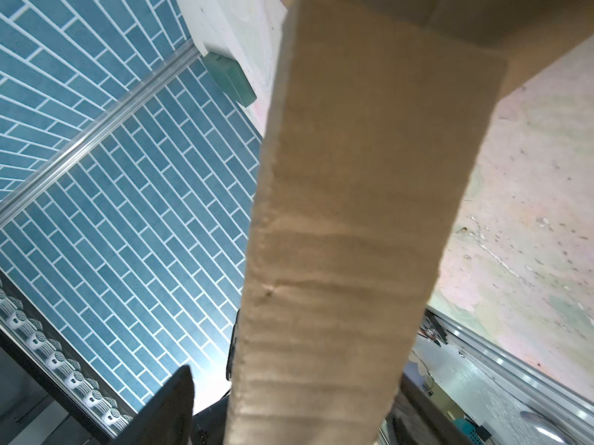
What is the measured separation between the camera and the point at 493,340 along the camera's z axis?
29.5cm

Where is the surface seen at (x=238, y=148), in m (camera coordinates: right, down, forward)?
(-0.180, -0.209, 0.764)

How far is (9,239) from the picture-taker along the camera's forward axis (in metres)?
0.674

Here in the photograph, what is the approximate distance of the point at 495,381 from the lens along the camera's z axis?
370mm

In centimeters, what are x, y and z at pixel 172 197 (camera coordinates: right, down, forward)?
(-37.5, -6.9, 73.7)

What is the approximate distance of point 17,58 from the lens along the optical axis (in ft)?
1.400

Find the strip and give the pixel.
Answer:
[345, 231]

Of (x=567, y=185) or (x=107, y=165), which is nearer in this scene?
(x=567, y=185)

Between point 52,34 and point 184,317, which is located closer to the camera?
point 52,34

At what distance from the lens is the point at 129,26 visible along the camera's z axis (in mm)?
540

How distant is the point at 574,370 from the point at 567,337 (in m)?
0.044

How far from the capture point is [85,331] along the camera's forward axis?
71.1 centimetres

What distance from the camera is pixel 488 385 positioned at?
0.416m

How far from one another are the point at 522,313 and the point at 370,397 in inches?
8.27

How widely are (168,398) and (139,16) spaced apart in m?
0.724

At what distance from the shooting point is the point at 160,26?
0.601m

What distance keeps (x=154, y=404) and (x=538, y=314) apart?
10.29 inches

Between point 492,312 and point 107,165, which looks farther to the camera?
point 107,165
